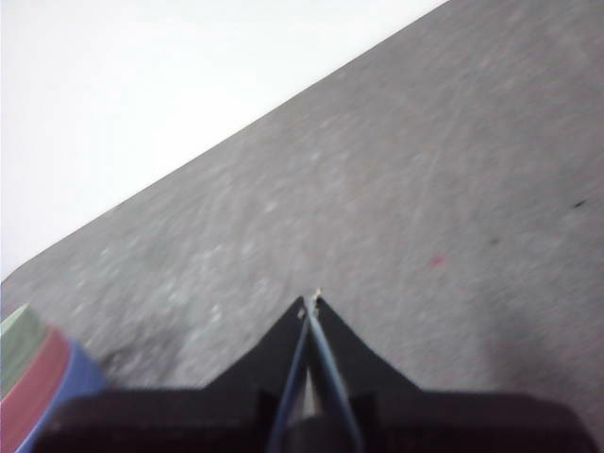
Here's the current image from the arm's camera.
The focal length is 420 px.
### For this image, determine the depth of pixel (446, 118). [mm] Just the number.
405

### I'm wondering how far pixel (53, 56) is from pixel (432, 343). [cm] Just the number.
77.6

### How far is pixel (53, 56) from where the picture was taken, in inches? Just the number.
28.3

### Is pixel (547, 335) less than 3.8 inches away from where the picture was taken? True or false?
false

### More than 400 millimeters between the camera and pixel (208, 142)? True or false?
true

